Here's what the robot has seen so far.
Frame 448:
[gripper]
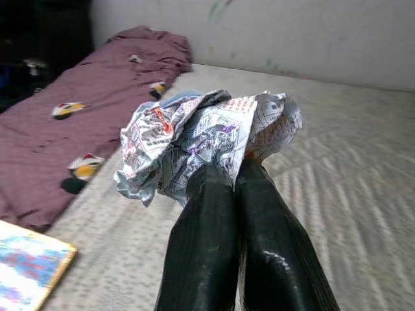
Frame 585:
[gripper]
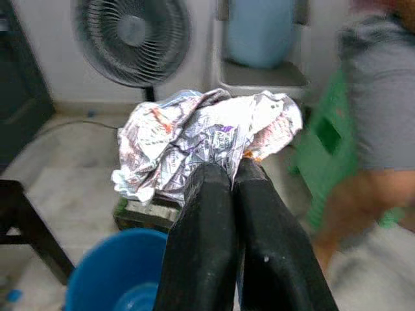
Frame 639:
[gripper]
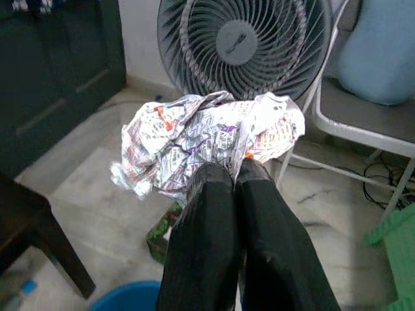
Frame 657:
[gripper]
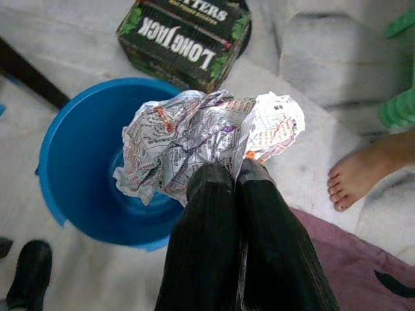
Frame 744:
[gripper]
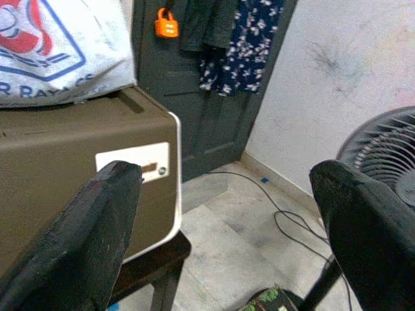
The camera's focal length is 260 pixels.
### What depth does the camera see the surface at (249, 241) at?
About 1102 mm.

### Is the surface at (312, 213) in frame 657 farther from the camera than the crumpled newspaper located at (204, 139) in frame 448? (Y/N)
Y.

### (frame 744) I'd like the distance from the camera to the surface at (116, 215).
About 76 mm.

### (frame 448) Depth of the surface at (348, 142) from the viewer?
About 850 mm.

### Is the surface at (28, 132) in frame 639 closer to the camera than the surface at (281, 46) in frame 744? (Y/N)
Y.

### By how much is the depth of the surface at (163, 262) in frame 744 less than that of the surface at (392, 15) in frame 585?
129 mm.

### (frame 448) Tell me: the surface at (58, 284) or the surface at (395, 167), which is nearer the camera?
The surface at (58, 284).

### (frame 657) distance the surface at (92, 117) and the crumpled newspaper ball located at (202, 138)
About 386 mm.

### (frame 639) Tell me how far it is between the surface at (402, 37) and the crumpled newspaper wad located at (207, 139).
About 979 mm.

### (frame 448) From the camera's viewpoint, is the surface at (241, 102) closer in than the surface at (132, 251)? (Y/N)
Y.

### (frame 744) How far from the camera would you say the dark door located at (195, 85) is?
About 1052 mm.

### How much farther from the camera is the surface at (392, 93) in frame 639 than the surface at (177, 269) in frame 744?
324 mm.

